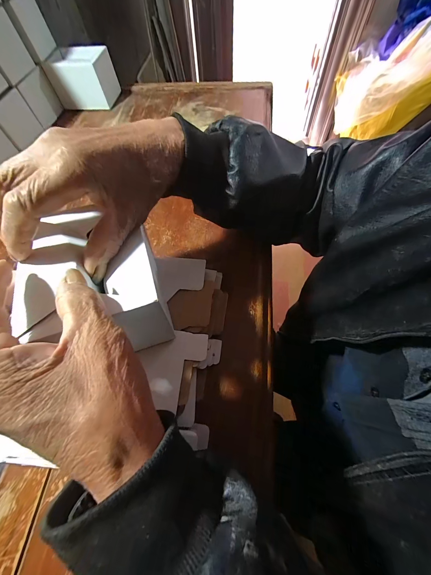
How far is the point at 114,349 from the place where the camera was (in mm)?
118

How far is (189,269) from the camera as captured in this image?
0.263 meters

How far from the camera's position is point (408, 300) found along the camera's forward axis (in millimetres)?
203

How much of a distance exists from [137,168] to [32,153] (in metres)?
0.063

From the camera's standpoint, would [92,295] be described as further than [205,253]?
No

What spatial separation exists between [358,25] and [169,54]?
1229mm

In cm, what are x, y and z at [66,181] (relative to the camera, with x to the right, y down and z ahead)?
(-9.0, -6.4, 13.5)

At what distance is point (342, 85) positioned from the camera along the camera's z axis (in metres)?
1.452

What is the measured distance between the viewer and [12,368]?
9.8cm

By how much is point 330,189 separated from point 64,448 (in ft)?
1.018

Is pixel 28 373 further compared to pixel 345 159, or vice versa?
pixel 345 159

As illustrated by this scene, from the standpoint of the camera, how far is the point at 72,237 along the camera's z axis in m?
0.182

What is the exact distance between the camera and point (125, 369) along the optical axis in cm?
11.6

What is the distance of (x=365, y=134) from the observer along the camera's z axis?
1300 mm

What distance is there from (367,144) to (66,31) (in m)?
0.987

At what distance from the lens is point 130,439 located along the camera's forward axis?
0.103 meters

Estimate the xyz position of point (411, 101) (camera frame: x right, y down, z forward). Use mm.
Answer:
(979, -932, 1121)

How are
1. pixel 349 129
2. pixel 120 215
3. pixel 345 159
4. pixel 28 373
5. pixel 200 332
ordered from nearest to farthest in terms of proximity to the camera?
pixel 28 373, pixel 120 215, pixel 200 332, pixel 345 159, pixel 349 129

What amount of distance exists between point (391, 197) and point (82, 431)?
0.267 meters

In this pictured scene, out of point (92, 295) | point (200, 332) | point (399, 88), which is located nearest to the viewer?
point (92, 295)

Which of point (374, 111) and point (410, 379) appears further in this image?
point (374, 111)

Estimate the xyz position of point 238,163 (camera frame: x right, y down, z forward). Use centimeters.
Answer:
(2.0, -11.2, 20.2)

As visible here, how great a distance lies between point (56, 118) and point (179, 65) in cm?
115.0
